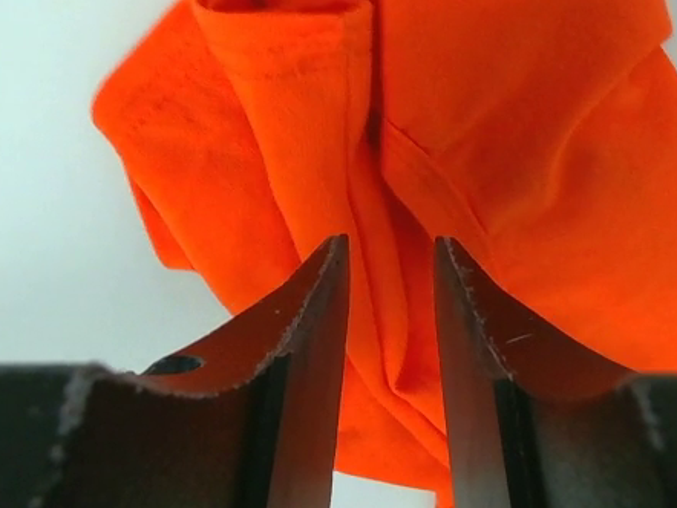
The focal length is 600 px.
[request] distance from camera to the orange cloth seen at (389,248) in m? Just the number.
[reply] 0.182
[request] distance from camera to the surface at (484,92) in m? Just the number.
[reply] 0.174
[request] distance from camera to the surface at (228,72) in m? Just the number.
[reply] 0.154
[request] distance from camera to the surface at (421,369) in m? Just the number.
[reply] 0.202
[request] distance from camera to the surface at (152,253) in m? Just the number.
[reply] 0.213
